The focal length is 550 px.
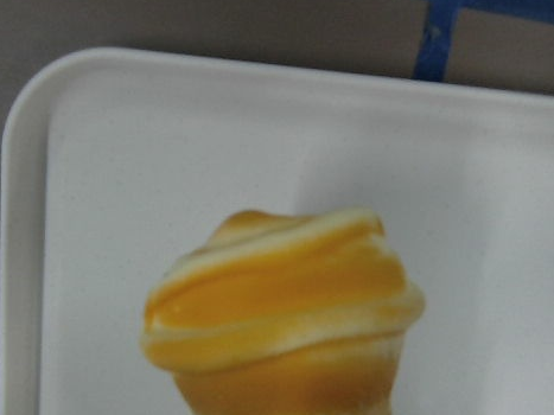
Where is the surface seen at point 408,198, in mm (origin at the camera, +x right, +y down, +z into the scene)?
(44, -3, 187)

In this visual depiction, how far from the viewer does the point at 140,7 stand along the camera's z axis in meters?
0.17

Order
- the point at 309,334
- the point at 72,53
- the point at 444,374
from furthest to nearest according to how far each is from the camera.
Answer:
the point at 444,374, the point at 72,53, the point at 309,334

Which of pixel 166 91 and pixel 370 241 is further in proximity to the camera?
pixel 166 91

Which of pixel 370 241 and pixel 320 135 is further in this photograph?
pixel 320 135

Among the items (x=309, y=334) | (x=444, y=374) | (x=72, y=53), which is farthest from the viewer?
(x=444, y=374)

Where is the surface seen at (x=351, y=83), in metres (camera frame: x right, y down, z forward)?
(0.023, -0.039, 0.175)

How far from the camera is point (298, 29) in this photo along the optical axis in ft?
0.58

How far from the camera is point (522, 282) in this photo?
195 millimetres

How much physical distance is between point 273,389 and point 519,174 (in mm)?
125

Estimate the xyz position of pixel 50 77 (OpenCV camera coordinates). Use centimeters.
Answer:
(-6.9, -3.9, 16.5)

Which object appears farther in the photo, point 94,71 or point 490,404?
point 490,404

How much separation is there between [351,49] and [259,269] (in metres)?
0.10

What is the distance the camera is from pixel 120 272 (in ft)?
0.61

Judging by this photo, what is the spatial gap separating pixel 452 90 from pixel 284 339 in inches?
4.29

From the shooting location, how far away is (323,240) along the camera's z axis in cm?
11.1

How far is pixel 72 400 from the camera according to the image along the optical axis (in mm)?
192

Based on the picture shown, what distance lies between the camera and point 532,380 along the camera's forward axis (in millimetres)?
201

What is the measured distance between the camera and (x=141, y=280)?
0.19 m

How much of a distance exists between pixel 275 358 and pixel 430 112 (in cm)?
11.0

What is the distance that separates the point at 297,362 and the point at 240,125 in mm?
95

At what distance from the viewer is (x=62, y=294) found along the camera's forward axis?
0.610 ft

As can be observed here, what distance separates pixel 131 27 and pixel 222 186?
0.190 ft
